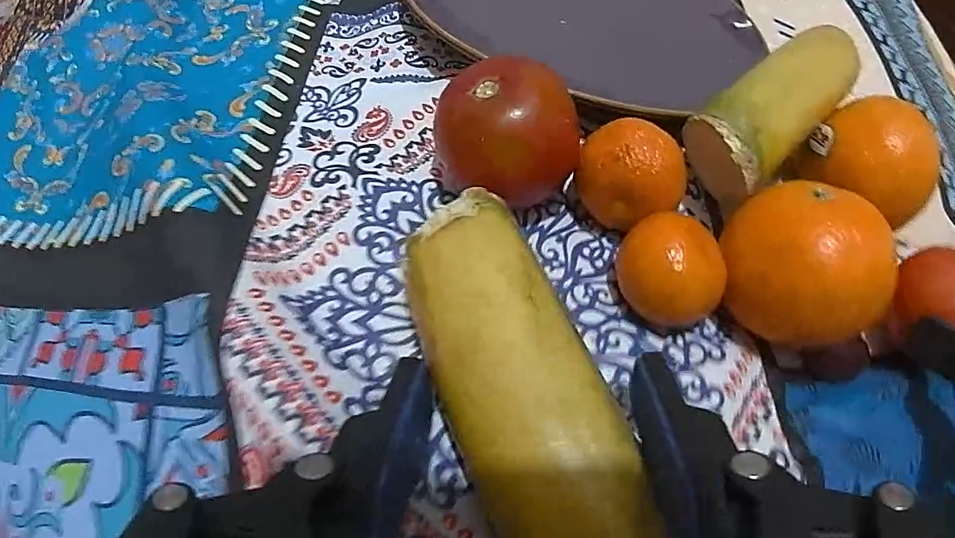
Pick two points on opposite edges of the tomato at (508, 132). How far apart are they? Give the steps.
Real size ≈ 4.5 cm
Endpoints: (433, 132), (580, 132)
Apparent size = 580 - 433 = 147 px
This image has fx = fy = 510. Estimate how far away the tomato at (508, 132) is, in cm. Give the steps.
Depth = focal length * real size / apparent size = 510 * 4.5 / 147 = 15.6 cm
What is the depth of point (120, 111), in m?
0.155
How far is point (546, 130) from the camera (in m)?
0.149
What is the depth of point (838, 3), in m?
0.282
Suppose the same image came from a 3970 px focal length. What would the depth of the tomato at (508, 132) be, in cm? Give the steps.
Depth = focal length * real size / apparent size = 3970 * 4.5 / 147 = 121.5 cm
